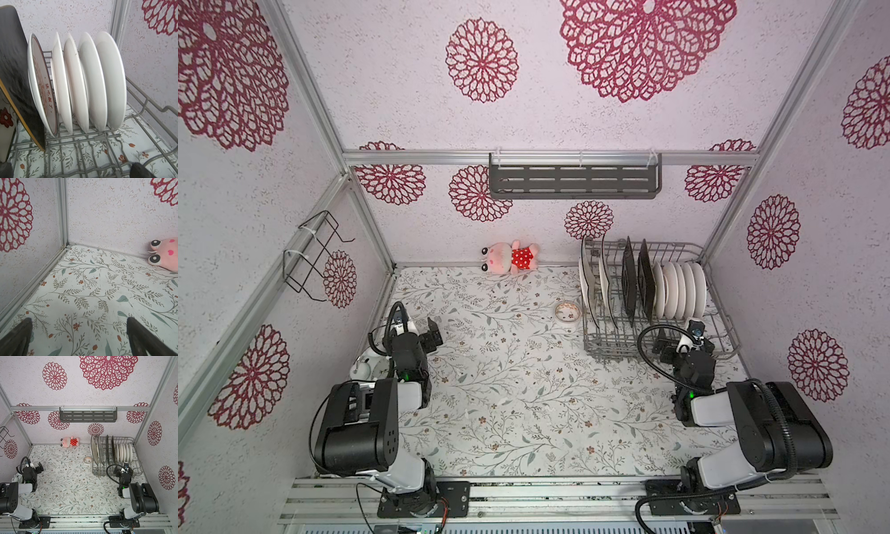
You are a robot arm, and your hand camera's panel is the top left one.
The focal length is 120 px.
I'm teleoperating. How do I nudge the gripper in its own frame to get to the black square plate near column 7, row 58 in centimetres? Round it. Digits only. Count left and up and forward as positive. [+8, +6, +11]
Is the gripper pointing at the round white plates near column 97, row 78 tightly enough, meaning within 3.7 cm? Nope.
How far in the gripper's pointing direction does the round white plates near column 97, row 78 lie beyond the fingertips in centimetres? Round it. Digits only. 10
